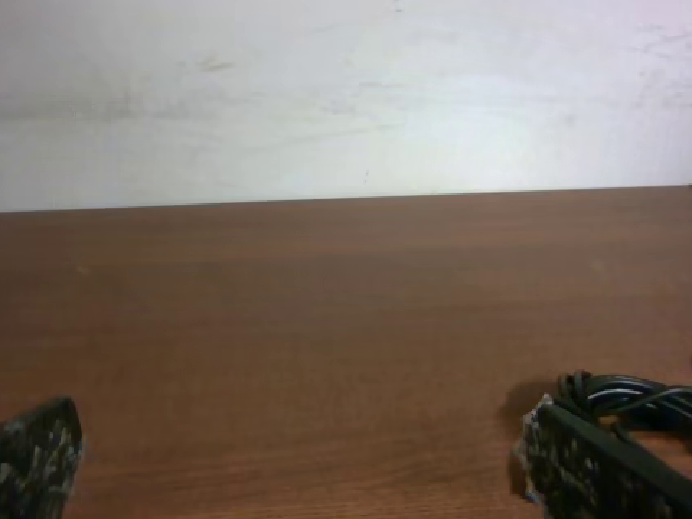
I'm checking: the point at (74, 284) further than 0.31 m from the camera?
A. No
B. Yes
B
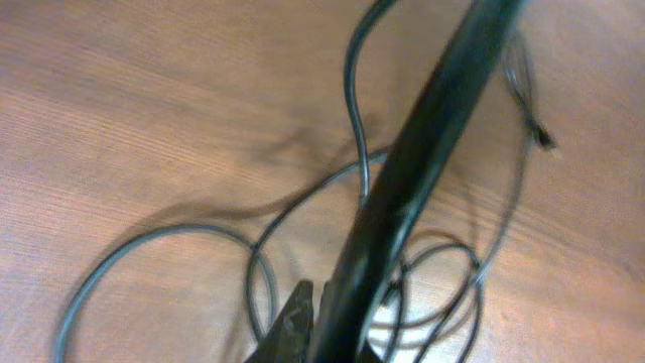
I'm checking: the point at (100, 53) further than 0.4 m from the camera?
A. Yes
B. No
B
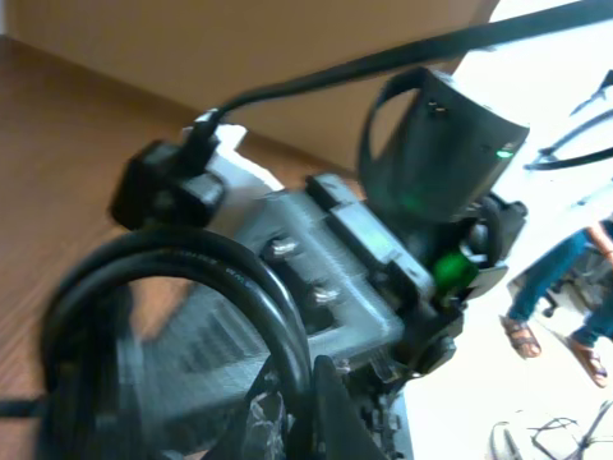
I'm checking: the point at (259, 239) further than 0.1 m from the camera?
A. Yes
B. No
A
